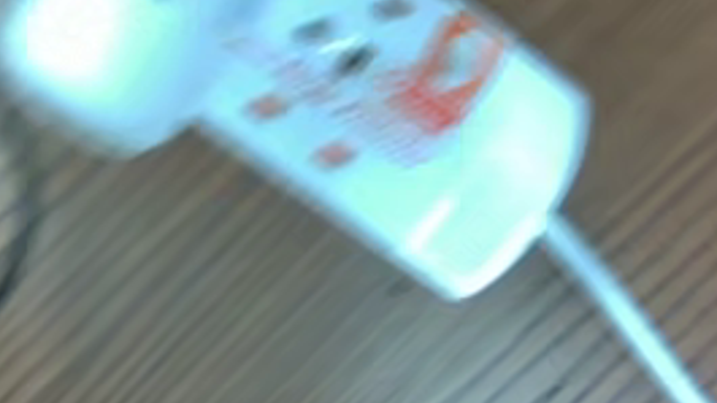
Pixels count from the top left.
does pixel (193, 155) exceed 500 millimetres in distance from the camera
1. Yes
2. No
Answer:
2.
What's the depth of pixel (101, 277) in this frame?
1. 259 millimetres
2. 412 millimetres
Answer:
1.
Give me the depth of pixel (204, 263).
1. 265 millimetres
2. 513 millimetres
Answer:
1.
